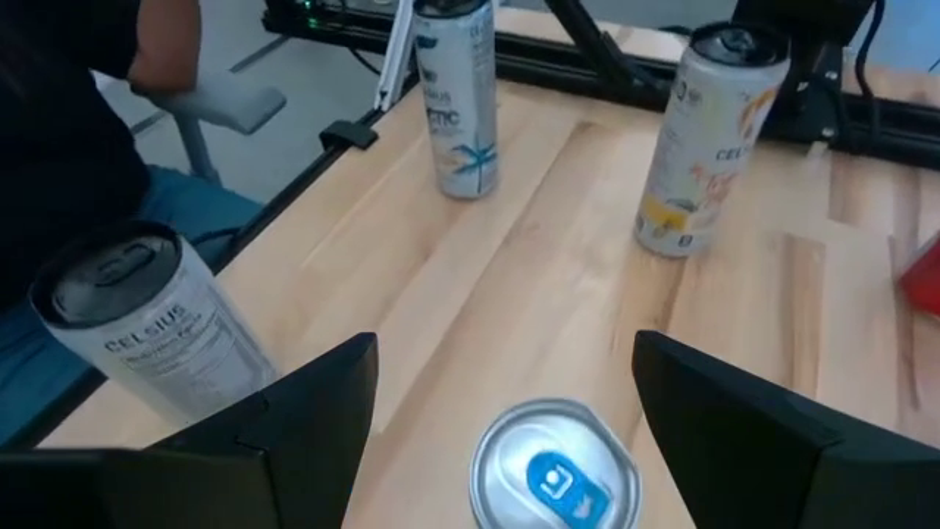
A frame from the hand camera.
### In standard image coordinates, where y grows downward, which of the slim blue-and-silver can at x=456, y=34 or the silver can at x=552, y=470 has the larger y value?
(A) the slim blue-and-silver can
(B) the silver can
(B) the silver can

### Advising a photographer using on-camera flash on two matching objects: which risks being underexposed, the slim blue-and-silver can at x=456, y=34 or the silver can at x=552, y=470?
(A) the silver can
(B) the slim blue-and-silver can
(B) the slim blue-and-silver can

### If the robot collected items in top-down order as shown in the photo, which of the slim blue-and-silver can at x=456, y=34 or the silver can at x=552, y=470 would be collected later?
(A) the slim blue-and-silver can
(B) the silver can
(B) the silver can

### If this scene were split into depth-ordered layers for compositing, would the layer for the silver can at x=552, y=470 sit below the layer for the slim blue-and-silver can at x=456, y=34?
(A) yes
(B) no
(B) no

